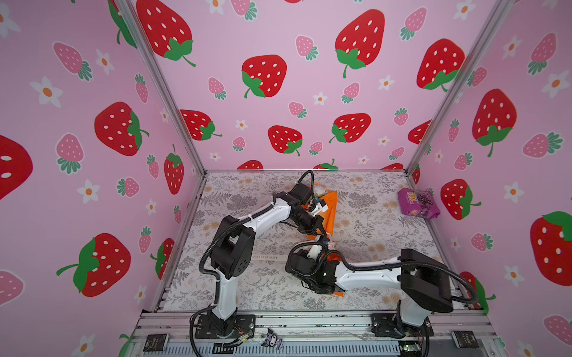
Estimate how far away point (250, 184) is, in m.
1.18
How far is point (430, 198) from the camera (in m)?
1.06
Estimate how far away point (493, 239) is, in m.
0.75
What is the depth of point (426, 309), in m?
0.48
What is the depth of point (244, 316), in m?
0.77
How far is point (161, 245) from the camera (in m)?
0.90
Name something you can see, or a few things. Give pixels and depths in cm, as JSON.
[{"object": "small black box", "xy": [154, 342], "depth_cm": 70.6}, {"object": "purple snack bag", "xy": [417, 203], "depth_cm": 102.1}]
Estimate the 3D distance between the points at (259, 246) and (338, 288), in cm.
45.1
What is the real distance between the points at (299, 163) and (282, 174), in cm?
11.5
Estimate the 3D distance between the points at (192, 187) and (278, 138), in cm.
55.5
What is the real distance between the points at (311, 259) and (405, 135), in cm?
81.5
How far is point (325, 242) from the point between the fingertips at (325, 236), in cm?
10.5
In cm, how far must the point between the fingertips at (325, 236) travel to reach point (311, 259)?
14.4
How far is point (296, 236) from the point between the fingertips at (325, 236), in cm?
17.6
